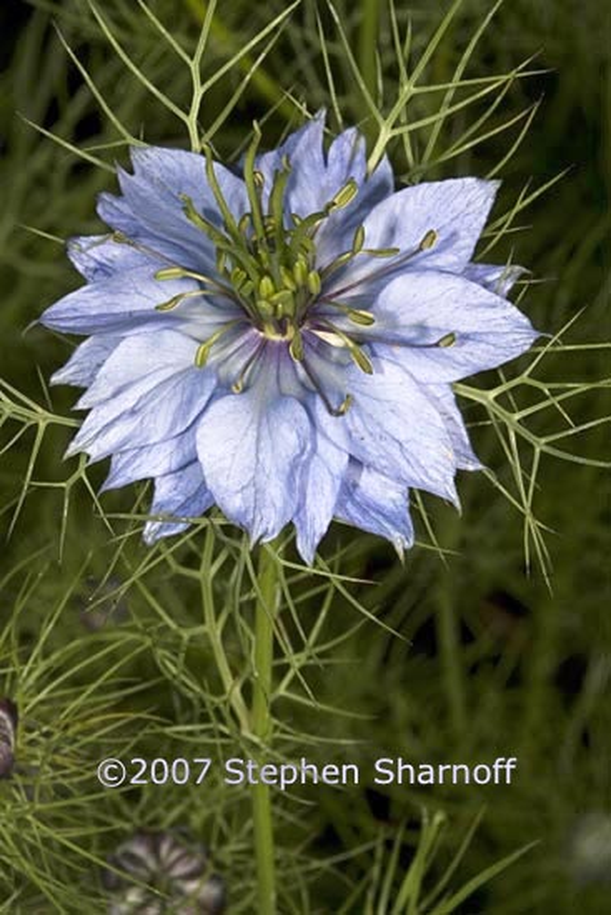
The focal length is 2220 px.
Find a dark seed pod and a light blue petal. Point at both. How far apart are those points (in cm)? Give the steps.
Dark seed pod: pixel (162, 877), depth ≈ 25.2 cm
Light blue petal: pixel (137, 307), depth ≈ 20.5 cm
Offset across the image ≈ 6.1 cm
Depth offset = 25.2 - 20.5 = 4.7 cm
Total distance = sqrt(offset across the image^2 + depth offset^2) = sqrt(6.1^2 + 4.7^2) = 7.7 cm
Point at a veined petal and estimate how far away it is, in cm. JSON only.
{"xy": [443, 317], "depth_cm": 19.9}
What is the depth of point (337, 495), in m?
0.20
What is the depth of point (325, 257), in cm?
20.8
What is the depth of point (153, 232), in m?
0.21
